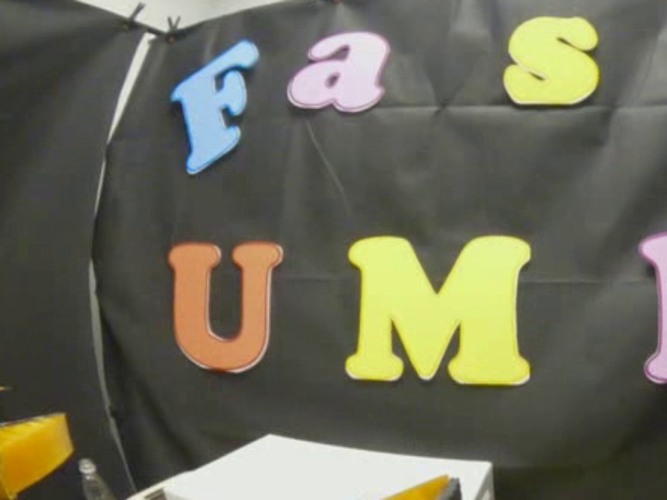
Measured in 3D, the distance from the spot at (263, 162) to the spot at (608, 343) is 0.83 meters.
Measured from the camera, the spot at (186, 237) is 1.13 meters away.
From the viewpoint of this photo, the spot at (276, 260) is 1.01 meters away.
Of the spot at (200, 221) and the spot at (567, 450), the one with the larger depth is the spot at (200, 221).
